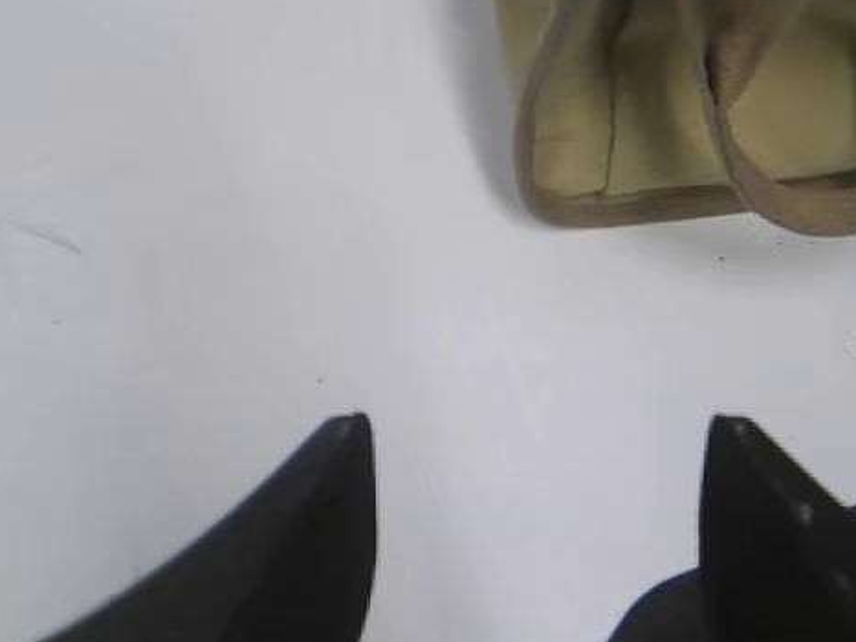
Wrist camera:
the bag at (567, 87) gripper-relative location - 1.3 cm to the right; 0.9 cm up; 23.6 cm forward
